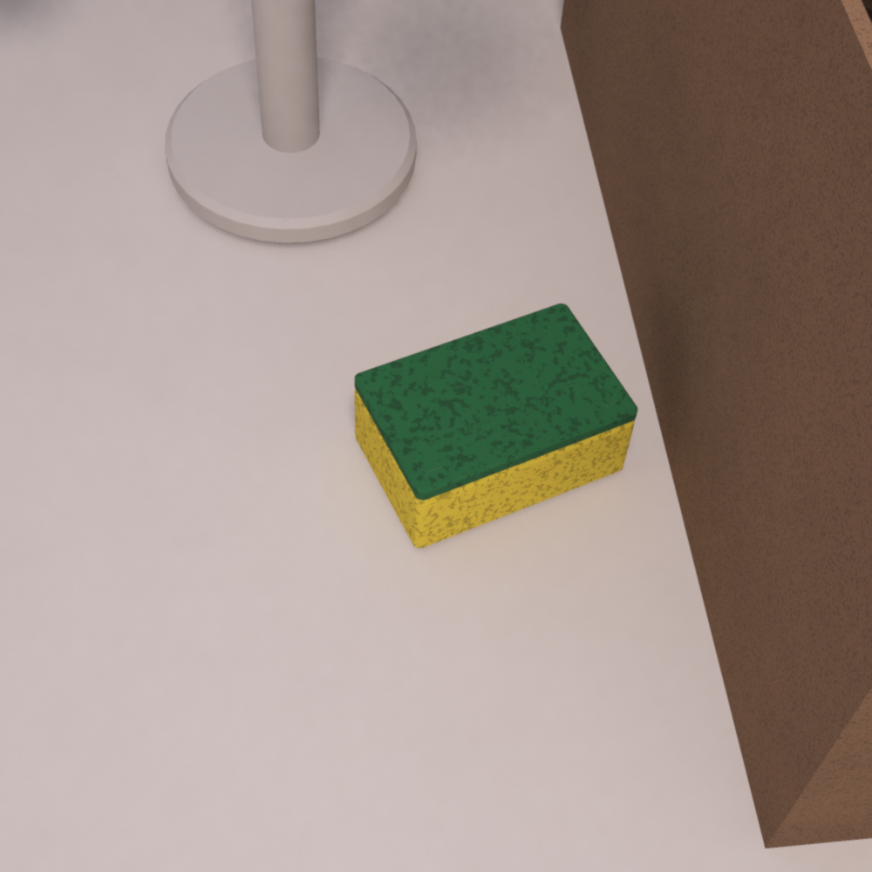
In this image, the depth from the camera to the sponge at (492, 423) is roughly 48.6cm.
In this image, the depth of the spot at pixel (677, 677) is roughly 47.4cm.
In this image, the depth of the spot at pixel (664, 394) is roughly 52.6cm.
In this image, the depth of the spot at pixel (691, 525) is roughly 50.1cm.
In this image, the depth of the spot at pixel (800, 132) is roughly 37.0cm.
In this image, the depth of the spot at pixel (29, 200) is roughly 59.2cm.
